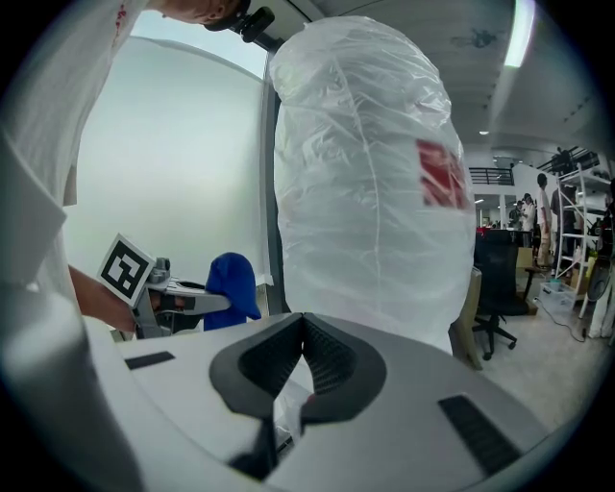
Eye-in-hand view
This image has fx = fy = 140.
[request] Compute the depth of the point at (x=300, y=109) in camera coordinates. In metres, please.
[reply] 0.12 m
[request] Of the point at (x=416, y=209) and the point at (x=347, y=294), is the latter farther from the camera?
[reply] Yes
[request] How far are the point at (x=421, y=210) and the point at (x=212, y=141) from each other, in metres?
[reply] 0.78 m
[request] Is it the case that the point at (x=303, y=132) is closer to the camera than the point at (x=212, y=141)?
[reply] Yes
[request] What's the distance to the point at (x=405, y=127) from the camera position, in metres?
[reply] 0.08 m
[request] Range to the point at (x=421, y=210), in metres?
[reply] 0.08 m
